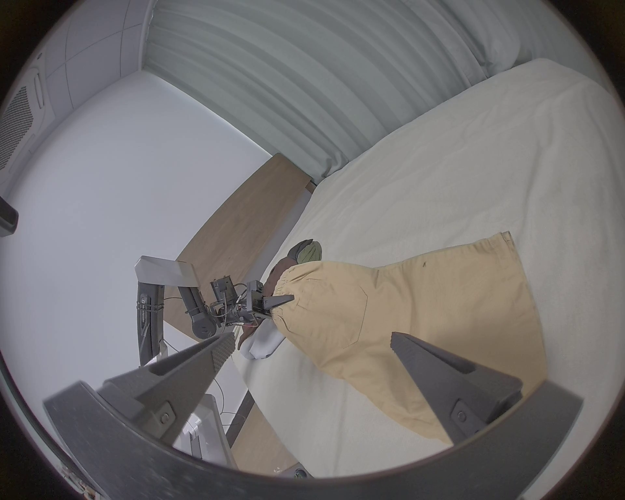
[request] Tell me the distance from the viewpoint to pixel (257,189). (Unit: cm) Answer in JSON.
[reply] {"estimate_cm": 117.8}
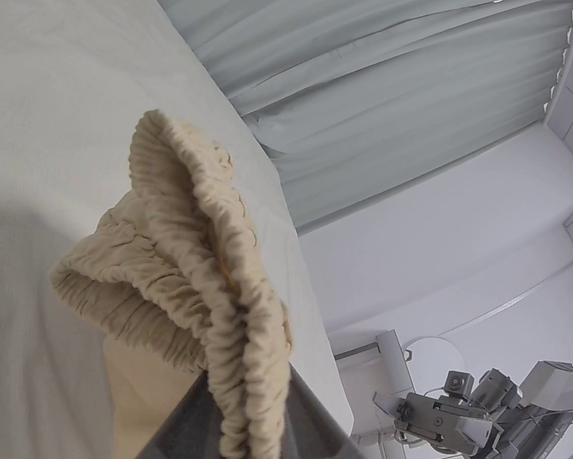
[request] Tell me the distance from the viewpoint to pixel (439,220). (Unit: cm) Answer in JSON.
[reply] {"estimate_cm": 207.5}
